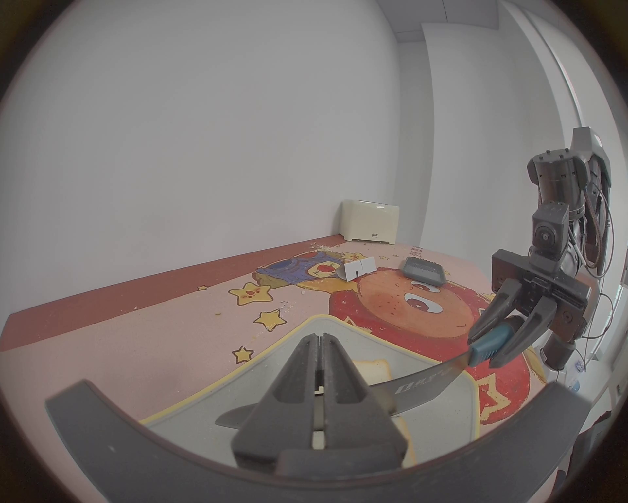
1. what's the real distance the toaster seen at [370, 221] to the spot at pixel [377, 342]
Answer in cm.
~54.5 centimeters.
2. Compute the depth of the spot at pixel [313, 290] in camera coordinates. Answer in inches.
~10.7 inches.
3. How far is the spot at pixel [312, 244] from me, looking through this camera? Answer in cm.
~54.7 centimeters.
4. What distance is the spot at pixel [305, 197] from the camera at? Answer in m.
~0.529 meters.
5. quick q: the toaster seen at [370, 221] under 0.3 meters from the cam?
No.
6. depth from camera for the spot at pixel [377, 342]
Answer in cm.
~16.6 centimeters.
